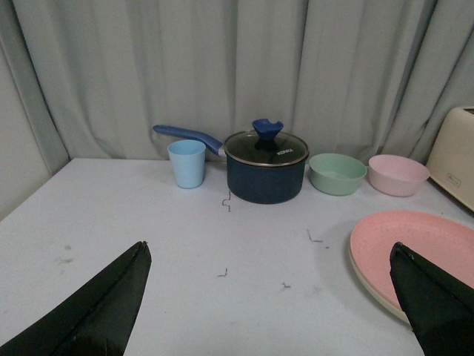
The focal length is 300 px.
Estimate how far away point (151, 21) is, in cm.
54.5
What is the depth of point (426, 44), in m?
0.558
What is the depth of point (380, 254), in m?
0.445
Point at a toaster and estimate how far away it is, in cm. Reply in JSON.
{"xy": [449, 163], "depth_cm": 60.5}
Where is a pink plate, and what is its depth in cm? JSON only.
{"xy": [441, 240], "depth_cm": 47.4}
